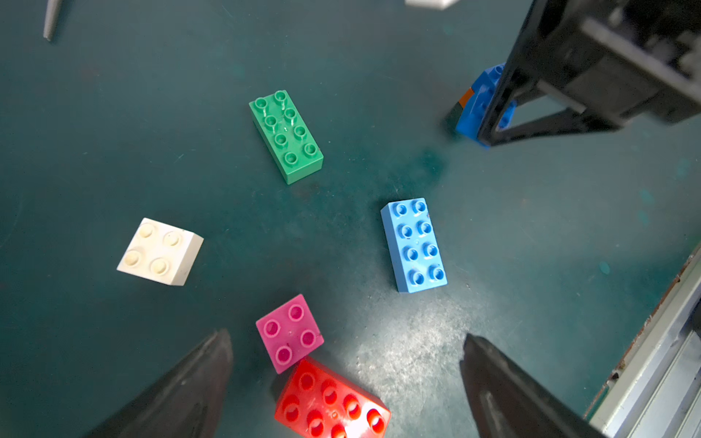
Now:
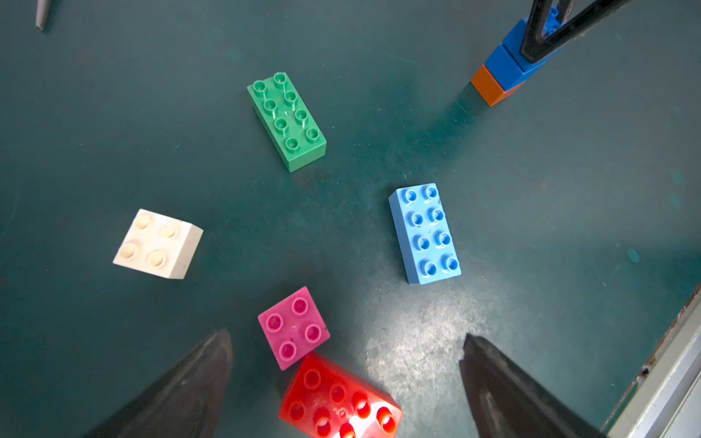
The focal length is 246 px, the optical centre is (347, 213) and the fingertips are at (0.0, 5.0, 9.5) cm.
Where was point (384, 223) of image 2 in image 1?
[376, 234]
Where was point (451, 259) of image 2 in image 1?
[438, 269]
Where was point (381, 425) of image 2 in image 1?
[371, 426]
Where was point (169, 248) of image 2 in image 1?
[171, 256]
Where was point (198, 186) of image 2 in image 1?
[199, 196]
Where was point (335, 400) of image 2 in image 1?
[328, 402]
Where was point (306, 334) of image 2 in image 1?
[301, 339]
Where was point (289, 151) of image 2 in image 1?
[288, 165]
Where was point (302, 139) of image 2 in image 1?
[300, 154]
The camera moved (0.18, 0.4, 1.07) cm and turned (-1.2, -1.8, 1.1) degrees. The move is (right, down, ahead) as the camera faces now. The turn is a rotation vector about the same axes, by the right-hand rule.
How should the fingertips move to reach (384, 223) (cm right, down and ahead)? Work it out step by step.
Same point in image 1: (376, 234)
Lens distortion: small
Without the rotation = (376, 234) rotated by (1.2, 1.8, -1.1) degrees = (384, 228)
Disparity in y = 228 - 223 = 5 px, too small to triangulate
Depth ~ 18.4 cm
Right of the camera = (x - centre x) * depth / focal length = (384 - 347) * 18.4 / 246 = 2.8 cm
Down from the camera = (y - centre y) * depth / focal length = (223 - 213) * 18.4 / 246 = 0.7 cm
Offset = (right, down, depth) - fingertips = (2.8, 0.7, 18.4) - (0.0, 5.0, 9.5) = (2.8, -4.3, 8.9) cm
Between the fingers? no
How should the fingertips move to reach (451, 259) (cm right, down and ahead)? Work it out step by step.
Same point in image 1: (438, 269)
Lens distortion: small
Without the rotation = (438, 269) rotated by (1.2, 1.8, -1.1) degrees = (447, 262)
Disparity in x = 447 - 451 = -4 px, too small to triangulate
Depth ~ 16.2 cm
Right of the camera ~ 6.9 cm
Down from the camera ~ 2.8 cm
Offset = (right, down, depth) - fingertips = (6.9, 2.8, 16.2) - (0.0, 5.0, 9.5) = (6.9, -2.2, 6.7) cm
Between the fingers? no
